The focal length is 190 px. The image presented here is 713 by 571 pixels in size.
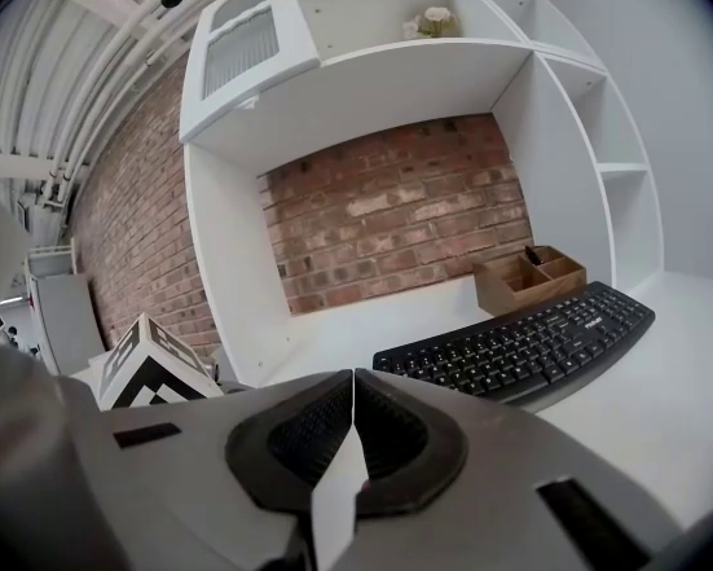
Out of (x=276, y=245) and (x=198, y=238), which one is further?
(x=276, y=245)

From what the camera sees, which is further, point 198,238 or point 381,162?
point 381,162

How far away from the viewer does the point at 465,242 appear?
0.51 m

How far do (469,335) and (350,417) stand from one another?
0.23m

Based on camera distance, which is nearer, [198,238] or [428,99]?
[198,238]

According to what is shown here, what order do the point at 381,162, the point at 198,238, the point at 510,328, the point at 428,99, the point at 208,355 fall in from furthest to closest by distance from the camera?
the point at 208,355 → the point at 381,162 → the point at 428,99 → the point at 198,238 → the point at 510,328

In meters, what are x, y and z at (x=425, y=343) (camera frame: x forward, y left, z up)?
(0.280, -0.102, -0.088)

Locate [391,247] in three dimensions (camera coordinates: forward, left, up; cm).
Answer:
(53.8, -9.9, 10.5)

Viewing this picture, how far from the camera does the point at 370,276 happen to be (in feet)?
1.84

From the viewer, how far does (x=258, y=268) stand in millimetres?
438

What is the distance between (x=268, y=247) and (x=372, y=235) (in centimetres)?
29.1

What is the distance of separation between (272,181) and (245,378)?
0.56 metres

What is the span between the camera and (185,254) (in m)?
0.65

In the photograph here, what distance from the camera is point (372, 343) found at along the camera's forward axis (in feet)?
1.41

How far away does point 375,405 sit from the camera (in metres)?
0.09

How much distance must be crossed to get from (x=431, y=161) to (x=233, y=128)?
50.1 centimetres

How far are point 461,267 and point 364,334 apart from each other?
13.06 inches

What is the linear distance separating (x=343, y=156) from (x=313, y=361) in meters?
0.56

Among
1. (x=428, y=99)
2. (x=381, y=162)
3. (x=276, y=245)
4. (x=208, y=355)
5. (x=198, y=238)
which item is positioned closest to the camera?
(x=198, y=238)

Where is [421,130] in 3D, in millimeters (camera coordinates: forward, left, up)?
(462, -193, 454)

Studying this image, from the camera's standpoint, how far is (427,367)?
23.9 centimetres

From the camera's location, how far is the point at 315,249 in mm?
569

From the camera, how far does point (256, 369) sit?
1.167ft
